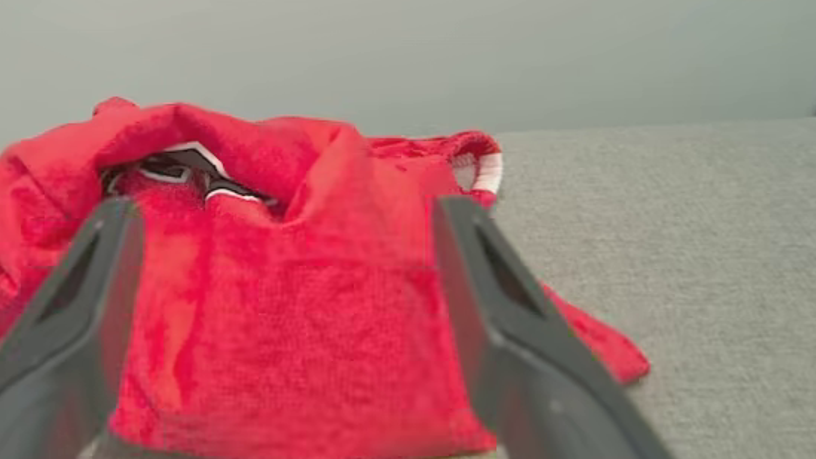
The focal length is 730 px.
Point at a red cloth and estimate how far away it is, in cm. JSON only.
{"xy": [289, 378], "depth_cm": 22.7}
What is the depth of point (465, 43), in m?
0.667
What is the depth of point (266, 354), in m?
0.227
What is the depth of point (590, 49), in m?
0.658
